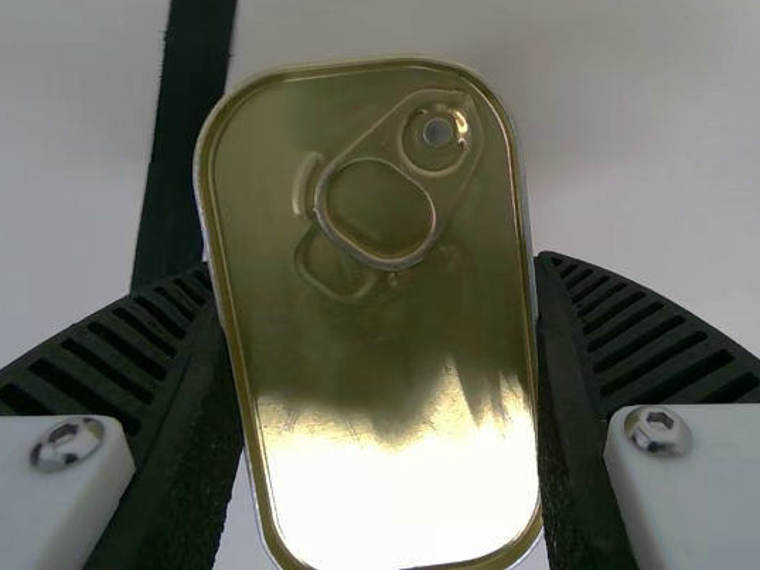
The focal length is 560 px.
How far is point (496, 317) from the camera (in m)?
0.10
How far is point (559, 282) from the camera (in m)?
0.11
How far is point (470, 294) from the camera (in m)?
0.10
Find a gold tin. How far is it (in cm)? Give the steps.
Pixel: (361, 187)
Edge pixels: (226, 333), (532, 305)
Apparent size = √((532 - 226)² + (333 - 305)²) = 307 px
True size ≈ 5.3 cm
Depth = focal length × true size / apparent size = 560 × 5.3 / 307 = 9.7 cm
